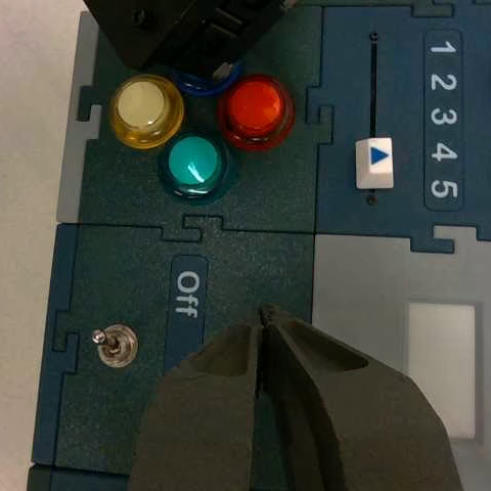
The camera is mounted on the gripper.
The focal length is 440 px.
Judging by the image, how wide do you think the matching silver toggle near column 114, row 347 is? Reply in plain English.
The true width of the matching silver toggle near column 114, row 347 is 1.5 centimetres.
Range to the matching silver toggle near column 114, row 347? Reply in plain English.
Seen from the camera, the matching silver toggle near column 114, row 347 lies at a depth of 16.8 centimetres.
